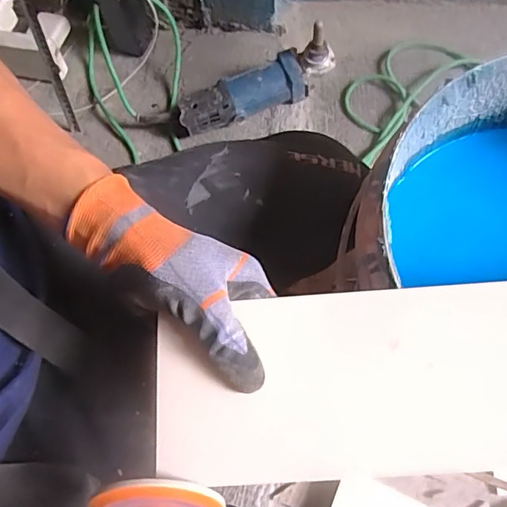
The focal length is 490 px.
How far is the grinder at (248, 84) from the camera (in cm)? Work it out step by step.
Endpoints: (178, 135), (331, 48)
Physical size ≈ 27.1 cm
Apparent size = √((331 - 178)² + (135 - 48)²) = 176 px
Depth = focal length · physical size / apparent size = 490 · 27.1 / 176 = 75.4 cm
